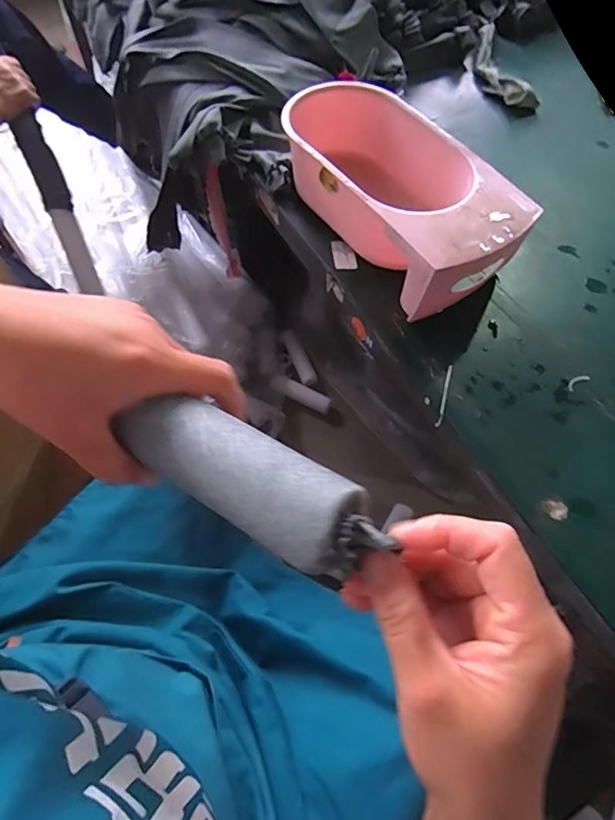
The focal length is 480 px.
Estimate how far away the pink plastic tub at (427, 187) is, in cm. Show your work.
Edges: (313, 85), (485, 283)
Actual span ~ 28.9 cm
Apparent span = sqrt((485 - 313)**2 + (283 - 85)**2) = 262 px
Distance from the camera = focal length * actual span / apparent span = 480 * 28.9 / 262 = 52.9 cm
